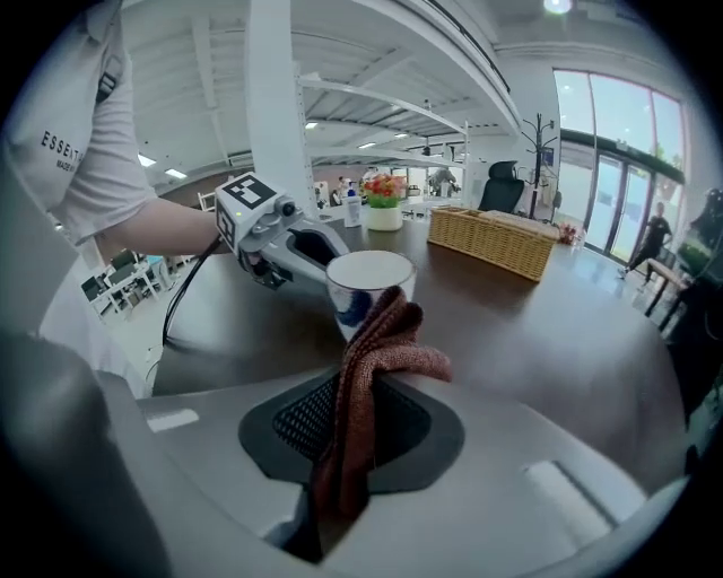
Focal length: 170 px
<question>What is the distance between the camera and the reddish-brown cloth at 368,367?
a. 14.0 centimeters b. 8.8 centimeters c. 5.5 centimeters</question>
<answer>b</answer>
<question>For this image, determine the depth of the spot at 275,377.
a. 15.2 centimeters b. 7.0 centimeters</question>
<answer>a</answer>
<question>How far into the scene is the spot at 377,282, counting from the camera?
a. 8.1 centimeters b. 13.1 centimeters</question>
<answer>b</answer>
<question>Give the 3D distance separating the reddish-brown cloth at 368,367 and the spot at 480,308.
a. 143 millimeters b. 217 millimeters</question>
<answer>b</answer>
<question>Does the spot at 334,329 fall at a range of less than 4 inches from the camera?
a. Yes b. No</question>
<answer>b</answer>
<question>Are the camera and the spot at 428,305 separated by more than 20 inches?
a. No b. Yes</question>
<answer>a</answer>
